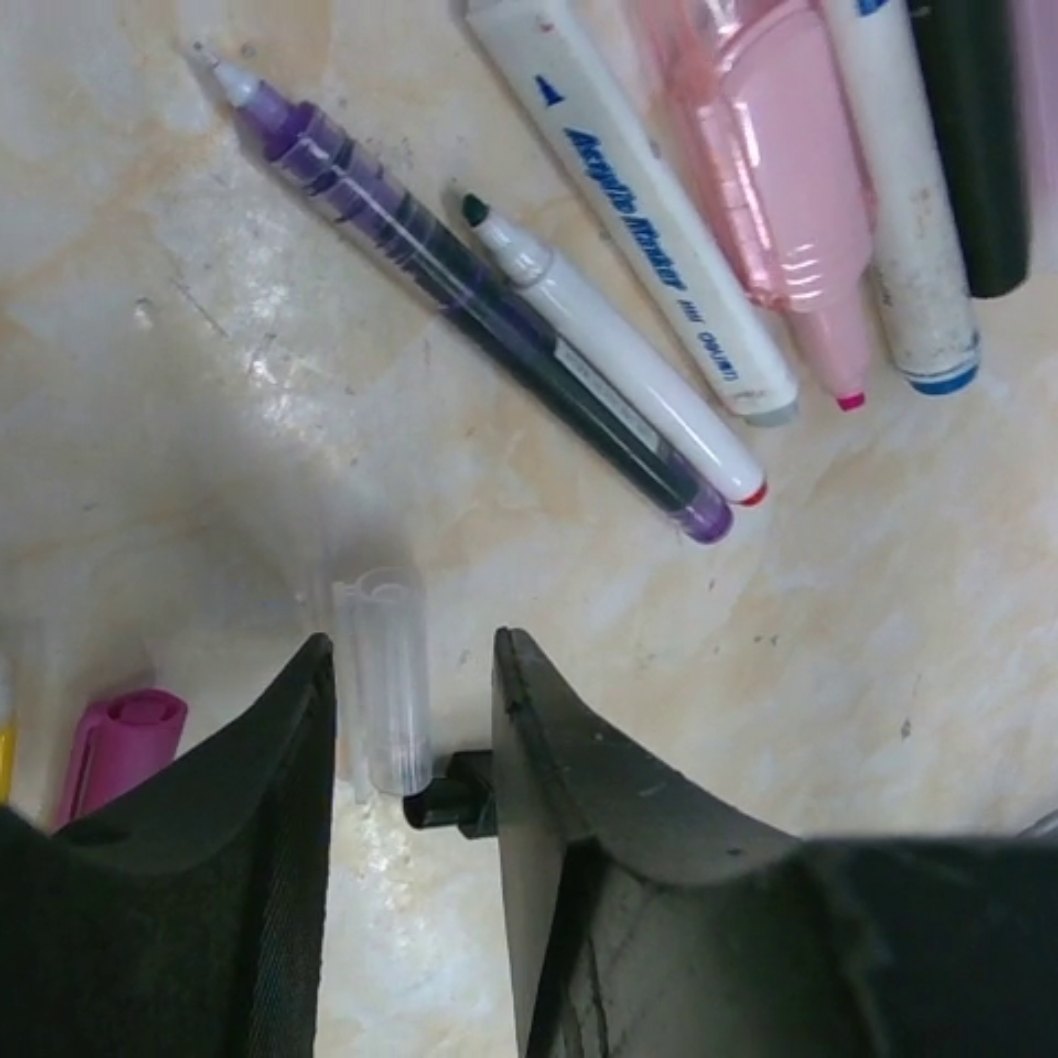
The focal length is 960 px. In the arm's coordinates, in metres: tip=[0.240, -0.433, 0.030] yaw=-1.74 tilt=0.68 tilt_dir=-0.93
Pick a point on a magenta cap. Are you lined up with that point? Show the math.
Magenta cap: at (124, 750)
Going straight down, the gripper lands at: (389, 623)
Error right in the picture ≈ -0.046 m
Error up in the picture ≈ -0.007 m
Picture right, in the arm's axes = (cos(yaw), sin(yaw)) = (cos(-1.74), sin(-1.74)) = (-0.168, -0.986)
Picture up, in the arm's axes = (-sin(yaw), cos(yaw)) = (0.986, -0.168)
Move = error right * picture right + error up * picture up = -0.046 * (-0.168, -0.986) + (-0.007) * (0.986, -0.168) = (0.001, 0.047) m
Goal = tip + move = (0.240, -0.433) + (0.001, 0.047) = (0.241, -0.386) m
Length of the move = sqrt(0.001^2 + 0.047^2) = 0.047 m
Lined up (within 0.02 m)? 0.047 >= 0.02, so no
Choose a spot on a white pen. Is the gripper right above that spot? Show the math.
White pen: at (607, 353)
Going straight down, the gripper lands at: (389, 623)
Error right in the picture ≈ 0.035 m
Error up in the picture ≈ 0.043 m
Picture right, in the arm's axes = (cos(yaw), sin(yaw)) = (cos(-1.74), sin(-1.74)) = (-0.168, -0.986)
Picture up, in the arm's axes = (-sin(yaw), cos(yaw)) = (0.986, -0.168)
Move = error right * picture right + error up * picture up = 0.035 * (-0.168, -0.986) + 0.043 * (0.986, -0.168) = (0.037, -0.042) m
Goal = tip + move = (0.240, -0.433) + (0.037, -0.042) = (0.277, -0.475) m
Length of the move = sqrt(0.037^2 + (-0.042)^2) = 0.056 m
Lined up (within 0.02 m)? 0.056 >= 0.02, so no
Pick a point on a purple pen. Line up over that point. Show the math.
Purple pen: at (463, 298)
Going straight down, the gripper lands at: (389, 623)
Error right in the picture ≈ 0.009 m
Error up in the picture ≈ 0.053 m
Picture right, in the arm's axes = (cos(yaw), sin(yaw)) = (cos(-1.74), sin(-1.74)) = (-0.168, -0.986)
Picture up, in the arm's axes = (-sin(yaw), cos(yaw)) = (0.986, -0.168)
Move = error right * picture right + error up * picture up = 0.009 * (-0.168, -0.986) + 0.053 * (0.986, -0.168) = (0.051, -0.018) m
Goal = tip + move = (0.240, -0.433) + (0.051, -0.018) = (0.291, -0.451) m
Length of the move = sqrt(0.051^2 + (-0.018)^2) = 0.054 m
Lined up already (within 0.02 m)? 0.054 >= 0.02, so no
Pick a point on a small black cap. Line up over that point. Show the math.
Small black cap: at (448, 796)
Going straight down, the gripper lands at: (389, 623)
Error right in the picture ≈ 0.010 m
Error up in the picture ≈ -0.037 m
Picture right, in the arm's axes = (cos(yaw), sin(yaw)) = (cos(-1.74), sin(-1.74)) = (-0.168, -0.986)
Picture up, in the arm's axes = (-sin(yaw), cos(yaw)) = (0.986, -0.168)
Move = error right * picture right + error up * picture up = 0.010 * (-0.168, -0.986) + (-0.037) * (0.986, -0.168) = (-0.038, -0.004) m
Goal = tip + move = (0.240, -0.433) + (-0.038, -0.004) = (0.202, -0.437) m
Length of the move = sqrt((-0.038)^2 + (-0.004)^2) = 0.038 m
Lined up already (within 0.02 m)? 0.038 >= 0.02, so no
